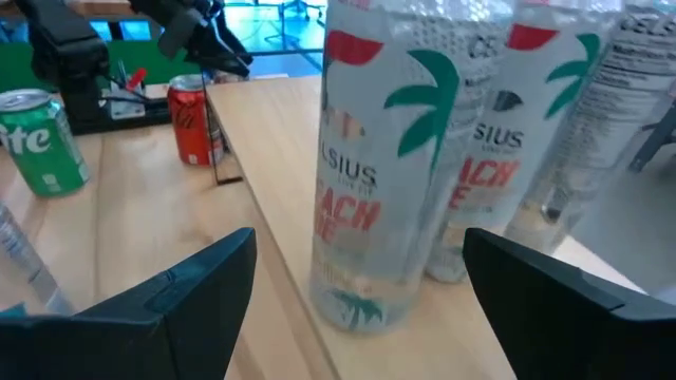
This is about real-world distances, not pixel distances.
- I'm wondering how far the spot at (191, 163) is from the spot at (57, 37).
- ~243mm
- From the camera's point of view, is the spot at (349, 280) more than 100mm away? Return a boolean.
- True
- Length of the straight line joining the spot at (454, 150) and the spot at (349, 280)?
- ~73mm
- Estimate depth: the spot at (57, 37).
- ~466mm
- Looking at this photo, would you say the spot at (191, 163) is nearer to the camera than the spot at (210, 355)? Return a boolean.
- False
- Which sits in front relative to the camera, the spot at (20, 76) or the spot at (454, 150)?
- The spot at (454, 150)
